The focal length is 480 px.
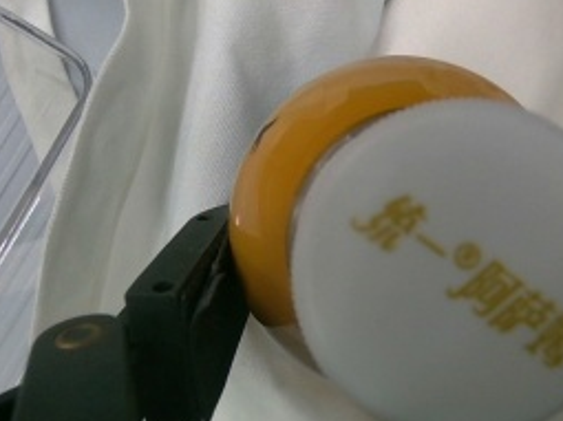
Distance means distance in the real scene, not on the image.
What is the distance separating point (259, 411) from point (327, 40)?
0.383ft

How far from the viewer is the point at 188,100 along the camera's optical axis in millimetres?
139

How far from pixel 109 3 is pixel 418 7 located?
0.131m

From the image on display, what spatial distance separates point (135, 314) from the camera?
0.073 meters

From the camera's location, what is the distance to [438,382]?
5.3cm

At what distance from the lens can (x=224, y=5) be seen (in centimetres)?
13.4

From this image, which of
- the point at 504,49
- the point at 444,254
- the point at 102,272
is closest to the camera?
the point at 444,254

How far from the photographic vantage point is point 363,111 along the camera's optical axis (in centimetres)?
7.7

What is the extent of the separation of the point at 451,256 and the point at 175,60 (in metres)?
0.131

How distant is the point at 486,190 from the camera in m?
0.051

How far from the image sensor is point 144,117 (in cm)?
15.4

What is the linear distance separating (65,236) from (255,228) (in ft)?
0.249

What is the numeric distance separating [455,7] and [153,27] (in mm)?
129

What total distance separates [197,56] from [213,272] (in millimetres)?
76

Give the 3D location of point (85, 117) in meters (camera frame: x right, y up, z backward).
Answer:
(-0.050, 0.024, -0.130)

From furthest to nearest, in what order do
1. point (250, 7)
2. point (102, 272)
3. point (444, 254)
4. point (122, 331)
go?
point (102, 272)
point (250, 7)
point (122, 331)
point (444, 254)

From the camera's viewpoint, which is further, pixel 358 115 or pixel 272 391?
pixel 272 391

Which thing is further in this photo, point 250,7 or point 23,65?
point 23,65

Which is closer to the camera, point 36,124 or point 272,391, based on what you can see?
point 272,391

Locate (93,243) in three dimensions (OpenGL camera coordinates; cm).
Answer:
(-5.4, -1.0, -14.7)

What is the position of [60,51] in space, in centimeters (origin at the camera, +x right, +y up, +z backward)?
(-9.1, 6.6, -21.2)

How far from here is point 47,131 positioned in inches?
8.36

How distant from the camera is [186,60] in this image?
16.0 centimetres
